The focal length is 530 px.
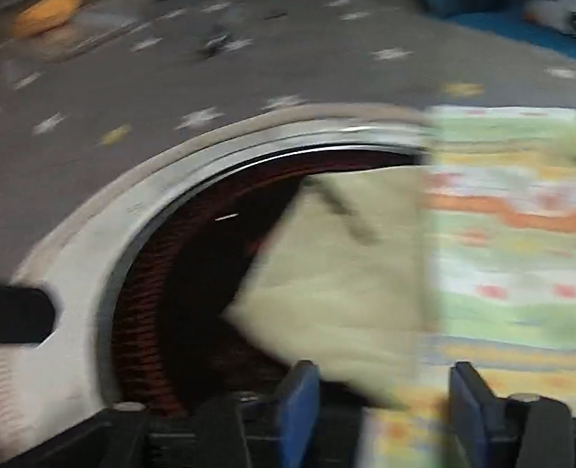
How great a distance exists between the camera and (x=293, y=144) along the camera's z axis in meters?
0.313

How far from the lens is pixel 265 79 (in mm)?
384

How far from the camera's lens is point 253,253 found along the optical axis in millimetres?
245

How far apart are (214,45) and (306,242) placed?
283 millimetres

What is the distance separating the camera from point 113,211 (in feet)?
0.910

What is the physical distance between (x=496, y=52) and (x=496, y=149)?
203mm

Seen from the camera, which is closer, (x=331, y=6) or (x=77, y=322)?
(x=77, y=322)

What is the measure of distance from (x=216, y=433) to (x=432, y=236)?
15.4 centimetres

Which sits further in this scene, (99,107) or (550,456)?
(99,107)

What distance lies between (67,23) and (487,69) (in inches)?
19.16

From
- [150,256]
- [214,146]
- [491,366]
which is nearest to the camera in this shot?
[491,366]

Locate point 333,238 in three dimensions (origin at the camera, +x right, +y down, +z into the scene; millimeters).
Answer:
(20, 2, 234)

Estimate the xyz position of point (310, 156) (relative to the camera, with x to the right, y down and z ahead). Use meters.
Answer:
(0.013, -0.044, 0.302)

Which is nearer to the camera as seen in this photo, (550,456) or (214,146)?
(550,456)

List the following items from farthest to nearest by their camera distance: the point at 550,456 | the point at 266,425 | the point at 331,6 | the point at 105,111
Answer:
the point at 331,6 → the point at 105,111 → the point at 266,425 → the point at 550,456

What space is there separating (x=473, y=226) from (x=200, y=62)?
0.947ft

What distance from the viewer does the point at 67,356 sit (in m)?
0.207

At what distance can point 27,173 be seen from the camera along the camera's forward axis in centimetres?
31.5

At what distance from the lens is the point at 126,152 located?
1.053 feet

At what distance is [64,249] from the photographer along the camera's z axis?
257 millimetres

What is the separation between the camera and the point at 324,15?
19.38 inches

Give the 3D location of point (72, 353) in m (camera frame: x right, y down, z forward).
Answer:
(-0.093, 0.049, 0.209)

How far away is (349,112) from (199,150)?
101mm
